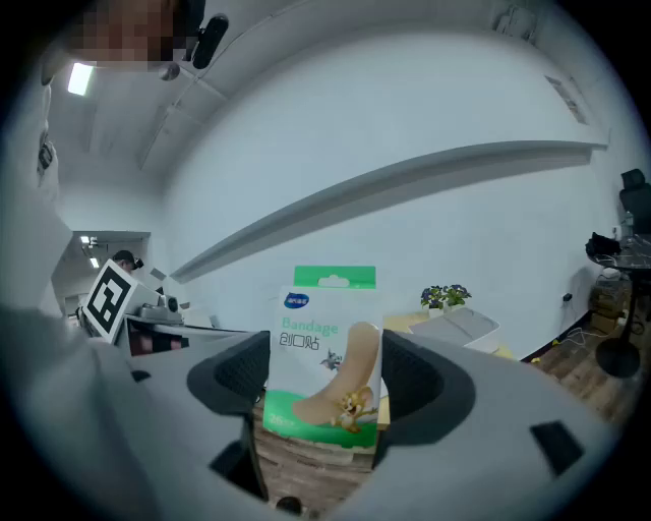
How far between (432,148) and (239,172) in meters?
1.17

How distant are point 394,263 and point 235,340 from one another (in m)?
0.82

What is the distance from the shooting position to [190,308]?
1.08 m

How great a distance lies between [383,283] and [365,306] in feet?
2.55

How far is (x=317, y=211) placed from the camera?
0.91 metres

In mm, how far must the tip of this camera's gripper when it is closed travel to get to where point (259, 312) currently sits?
1215

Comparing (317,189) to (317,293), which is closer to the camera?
(317,293)

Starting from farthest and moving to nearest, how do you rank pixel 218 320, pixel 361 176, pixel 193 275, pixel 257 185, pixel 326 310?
pixel 193 275 > pixel 218 320 > pixel 257 185 > pixel 361 176 > pixel 326 310

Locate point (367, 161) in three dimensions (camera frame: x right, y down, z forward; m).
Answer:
(0.194, -0.455, 0.641)

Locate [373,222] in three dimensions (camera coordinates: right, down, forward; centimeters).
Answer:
(25.6, -19.3, 80.1)

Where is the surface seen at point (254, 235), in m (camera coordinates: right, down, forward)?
(-0.539, -0.169, 1.090)

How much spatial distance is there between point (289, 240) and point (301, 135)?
25.49 inches

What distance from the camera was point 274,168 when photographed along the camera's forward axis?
815mm

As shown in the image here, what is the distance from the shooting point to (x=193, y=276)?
4.918ft

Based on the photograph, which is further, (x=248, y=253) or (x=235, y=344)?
(x=248, y=253)

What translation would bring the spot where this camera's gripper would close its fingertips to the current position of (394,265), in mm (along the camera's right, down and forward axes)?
(367, -15, 672)

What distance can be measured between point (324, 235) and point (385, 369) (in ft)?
2.79

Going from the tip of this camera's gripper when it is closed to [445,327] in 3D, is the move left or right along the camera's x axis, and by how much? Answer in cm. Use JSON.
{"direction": "right", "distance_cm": 39.1}

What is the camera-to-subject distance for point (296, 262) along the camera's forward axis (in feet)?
3.22

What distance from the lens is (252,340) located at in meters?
0.07

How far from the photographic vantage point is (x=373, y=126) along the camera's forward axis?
0.62 metres

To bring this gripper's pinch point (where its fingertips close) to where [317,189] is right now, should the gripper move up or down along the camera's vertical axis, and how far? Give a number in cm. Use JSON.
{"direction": "up", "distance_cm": 39.5}

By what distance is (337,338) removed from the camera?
0.276 ft

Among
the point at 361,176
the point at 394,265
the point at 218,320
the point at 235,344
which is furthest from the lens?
the point at 218,320

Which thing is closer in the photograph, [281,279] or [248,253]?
[281,279]

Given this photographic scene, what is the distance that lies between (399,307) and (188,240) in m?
1.86

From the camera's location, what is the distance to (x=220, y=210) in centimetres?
99.8
